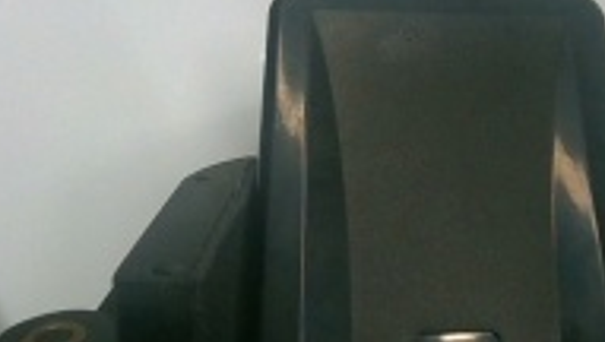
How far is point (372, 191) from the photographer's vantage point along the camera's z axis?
88 millimetres

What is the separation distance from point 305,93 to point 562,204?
0.122ft

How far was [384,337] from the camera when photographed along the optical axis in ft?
0.26

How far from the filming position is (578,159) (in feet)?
0.29

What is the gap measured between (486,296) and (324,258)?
0.067ft

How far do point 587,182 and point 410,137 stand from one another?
0.02 metres

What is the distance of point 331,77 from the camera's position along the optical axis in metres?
0.10

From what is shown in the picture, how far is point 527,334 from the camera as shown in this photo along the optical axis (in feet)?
0.26

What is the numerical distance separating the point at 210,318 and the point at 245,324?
0.01m

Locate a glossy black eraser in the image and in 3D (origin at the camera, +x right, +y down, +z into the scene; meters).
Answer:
[445,267], at (0.018, 0.012, 0.083)

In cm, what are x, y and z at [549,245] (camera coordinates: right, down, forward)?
(3.1, 0.9, 8.3)

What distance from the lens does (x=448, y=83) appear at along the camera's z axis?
94mm

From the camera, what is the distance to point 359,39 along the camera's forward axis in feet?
0.32

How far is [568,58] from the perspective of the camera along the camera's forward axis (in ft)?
0.31

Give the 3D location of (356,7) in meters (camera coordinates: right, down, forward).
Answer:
(0.008, -0.023, 0.100)
